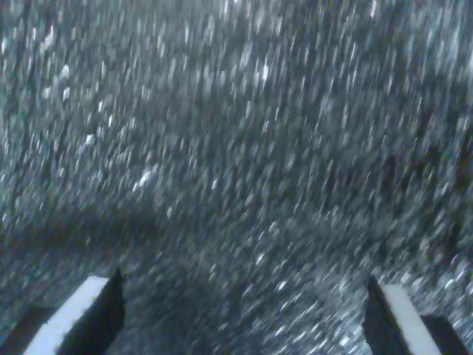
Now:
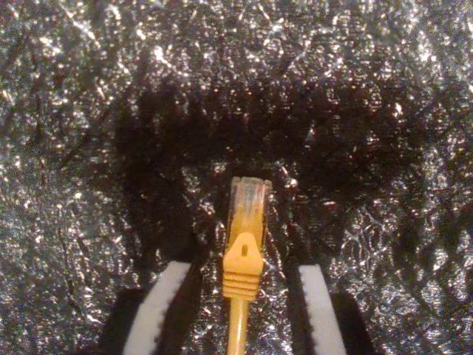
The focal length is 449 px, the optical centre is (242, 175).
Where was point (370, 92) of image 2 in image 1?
out of view
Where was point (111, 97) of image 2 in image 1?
out of view
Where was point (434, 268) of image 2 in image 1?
out of view
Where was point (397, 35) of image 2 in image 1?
out of view
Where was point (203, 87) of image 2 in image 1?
out of view
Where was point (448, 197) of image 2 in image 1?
out of view
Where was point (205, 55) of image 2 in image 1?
out of view
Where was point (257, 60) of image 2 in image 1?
out of view
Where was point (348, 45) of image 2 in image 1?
out of view
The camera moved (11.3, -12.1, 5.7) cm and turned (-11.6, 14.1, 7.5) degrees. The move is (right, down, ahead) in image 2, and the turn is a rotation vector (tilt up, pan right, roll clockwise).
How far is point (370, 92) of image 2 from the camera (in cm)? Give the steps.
Same point in image 1: out of view, so can't triangulate
Depth ≈ 12.8 cm
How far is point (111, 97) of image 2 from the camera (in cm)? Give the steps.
Same point in image 1: out of view, so can't triangulate
Depth ≈ 12.5 cm
